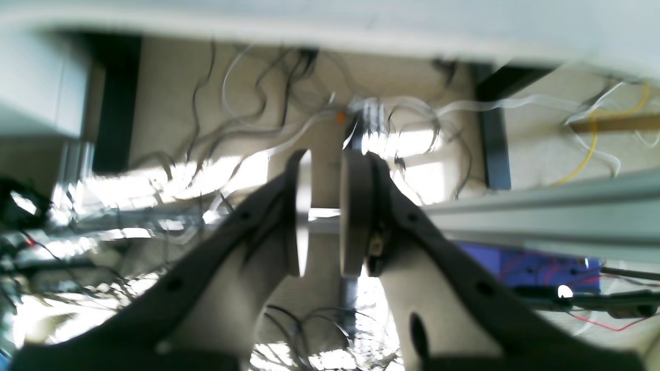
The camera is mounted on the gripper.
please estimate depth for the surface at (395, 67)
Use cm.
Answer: Somewhere near 67.8 cm.
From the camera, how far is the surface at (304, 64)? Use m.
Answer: Around 0.629 m.
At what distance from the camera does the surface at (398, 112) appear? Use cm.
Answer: It's roughly 66.4 cm from the lens.
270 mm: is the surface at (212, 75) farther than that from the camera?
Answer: yes
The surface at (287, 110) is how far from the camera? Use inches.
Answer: Depth: 24.0 in.
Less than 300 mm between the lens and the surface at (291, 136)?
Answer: no
